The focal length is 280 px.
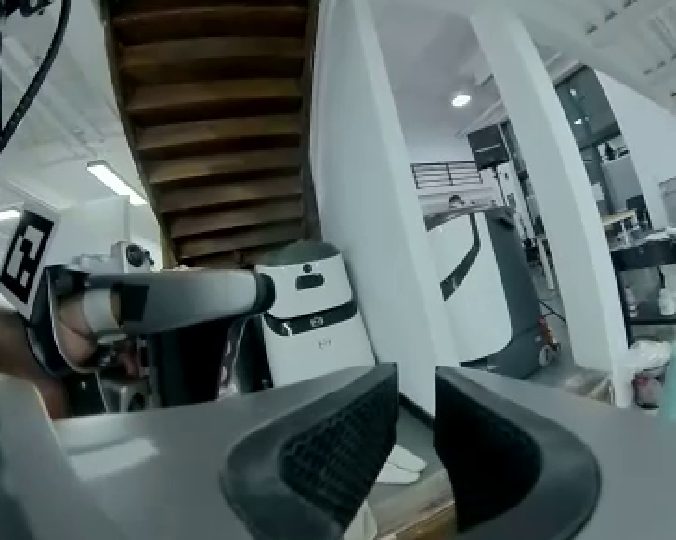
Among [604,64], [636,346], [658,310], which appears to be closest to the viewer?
[636,346]

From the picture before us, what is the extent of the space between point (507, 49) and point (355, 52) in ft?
2.94

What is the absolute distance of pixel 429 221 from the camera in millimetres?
1440

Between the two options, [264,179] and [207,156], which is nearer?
[207,156]

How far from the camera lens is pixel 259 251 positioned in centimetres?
267.1

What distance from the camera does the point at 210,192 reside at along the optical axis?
2218mm

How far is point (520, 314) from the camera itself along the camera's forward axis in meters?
1.36

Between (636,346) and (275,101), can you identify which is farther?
(275,101)

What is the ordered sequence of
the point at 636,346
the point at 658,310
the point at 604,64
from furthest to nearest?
the point at 604,64 → the point at 658,310 → the point at 636,346

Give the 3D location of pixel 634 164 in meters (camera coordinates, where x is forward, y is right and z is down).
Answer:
(3.440, 6.047, -2.076)

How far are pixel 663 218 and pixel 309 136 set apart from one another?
668.4 cm

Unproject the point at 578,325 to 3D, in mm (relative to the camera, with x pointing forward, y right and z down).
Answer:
(1150, 1254, 354)

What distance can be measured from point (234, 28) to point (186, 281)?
6.324 ft

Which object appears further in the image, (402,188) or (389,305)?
(389,305)

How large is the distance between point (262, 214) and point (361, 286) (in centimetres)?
121.6

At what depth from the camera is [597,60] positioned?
1.51m

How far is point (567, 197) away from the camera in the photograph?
104.5cm

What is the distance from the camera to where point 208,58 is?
1.39m

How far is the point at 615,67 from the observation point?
1561 mm

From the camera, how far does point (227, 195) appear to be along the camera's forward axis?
7.378 ft

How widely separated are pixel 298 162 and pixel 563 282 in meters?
2.04

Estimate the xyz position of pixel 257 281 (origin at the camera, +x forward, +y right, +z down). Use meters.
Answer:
(0.168, -0.047, 0.007)

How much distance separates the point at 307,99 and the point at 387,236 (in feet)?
4.04
